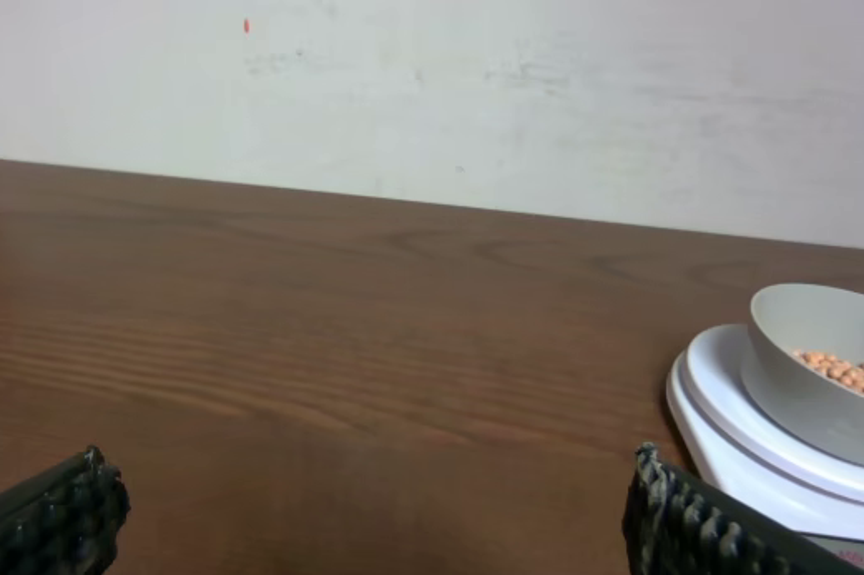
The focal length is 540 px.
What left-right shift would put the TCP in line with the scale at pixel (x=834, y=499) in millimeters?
Approximately 229 mm to the right.
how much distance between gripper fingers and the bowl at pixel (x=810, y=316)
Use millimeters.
About 353 mm.
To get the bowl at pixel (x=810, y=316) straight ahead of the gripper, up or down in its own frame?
It's down in the gripper's frame.
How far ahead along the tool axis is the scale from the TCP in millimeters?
Around 126 mm forward.
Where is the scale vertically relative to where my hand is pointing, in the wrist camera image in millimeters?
Roughly 135 mm down.
